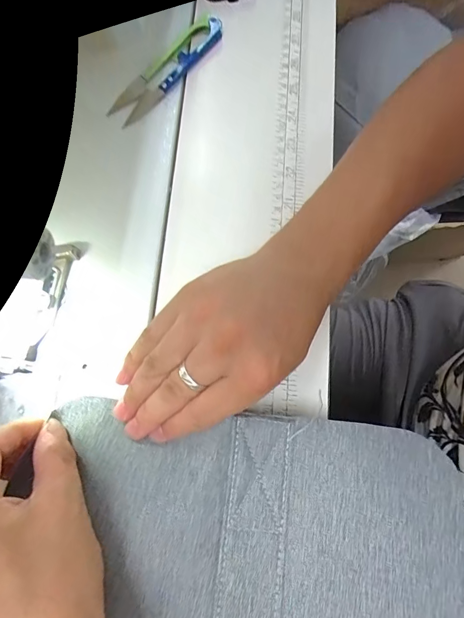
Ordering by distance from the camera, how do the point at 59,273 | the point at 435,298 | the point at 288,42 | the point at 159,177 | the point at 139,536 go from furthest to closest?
the point at 435,298 → the point at 288,42 → the point at 159,177 → the point at 59,273 → the point at 139,536

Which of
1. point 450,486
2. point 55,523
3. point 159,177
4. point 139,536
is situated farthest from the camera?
point 159,177

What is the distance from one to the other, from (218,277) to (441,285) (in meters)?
0.35

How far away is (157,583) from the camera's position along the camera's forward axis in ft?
0.60

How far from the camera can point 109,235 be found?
0.26m

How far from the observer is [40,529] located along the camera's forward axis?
0.15m

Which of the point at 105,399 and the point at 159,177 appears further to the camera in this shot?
the point at 159,177

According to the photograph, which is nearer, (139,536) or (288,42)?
(139,536)

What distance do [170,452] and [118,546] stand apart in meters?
0.05

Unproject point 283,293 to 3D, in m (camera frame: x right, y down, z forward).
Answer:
(0.028, -0.008, 0.191)

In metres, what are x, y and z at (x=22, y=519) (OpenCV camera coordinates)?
(-0.089, 0.090, 0.150)

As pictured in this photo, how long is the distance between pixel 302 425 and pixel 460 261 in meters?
1.16

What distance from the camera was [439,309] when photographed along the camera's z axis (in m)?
0.41

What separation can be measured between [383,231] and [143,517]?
0.22 meters

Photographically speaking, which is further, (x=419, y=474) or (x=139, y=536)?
(x=419, y=474)

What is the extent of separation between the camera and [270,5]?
32.1 cm

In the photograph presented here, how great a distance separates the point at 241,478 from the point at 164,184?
0.688 feet

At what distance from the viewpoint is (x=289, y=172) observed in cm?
26.9

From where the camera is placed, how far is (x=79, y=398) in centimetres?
22.4

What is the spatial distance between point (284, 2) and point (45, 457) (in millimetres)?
410

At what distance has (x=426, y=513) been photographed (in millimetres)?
199

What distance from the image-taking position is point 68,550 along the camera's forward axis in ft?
0.50

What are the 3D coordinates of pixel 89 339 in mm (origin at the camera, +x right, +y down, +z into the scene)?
(-96, 20, 237)
